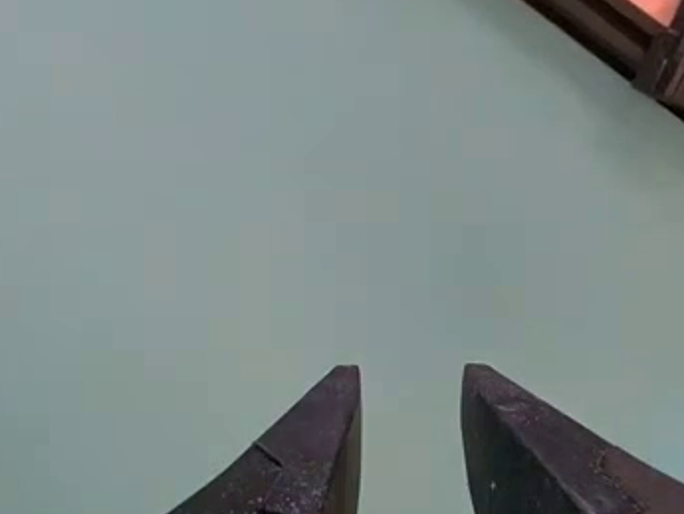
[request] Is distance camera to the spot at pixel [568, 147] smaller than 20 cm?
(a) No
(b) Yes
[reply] (a) No
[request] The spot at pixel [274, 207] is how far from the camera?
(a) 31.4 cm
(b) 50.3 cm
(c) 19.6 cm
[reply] (a) 31.4 cm
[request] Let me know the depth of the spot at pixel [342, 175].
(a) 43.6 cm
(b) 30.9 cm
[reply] (b) 30.9 cm
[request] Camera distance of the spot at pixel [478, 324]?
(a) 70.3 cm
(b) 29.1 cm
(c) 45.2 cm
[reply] (b) 29.1 cm
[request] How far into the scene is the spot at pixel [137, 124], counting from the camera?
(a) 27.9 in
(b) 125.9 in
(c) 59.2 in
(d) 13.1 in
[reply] (d) 13.1 in
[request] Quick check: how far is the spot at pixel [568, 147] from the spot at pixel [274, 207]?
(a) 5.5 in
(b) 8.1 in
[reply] (a) 5.5 in
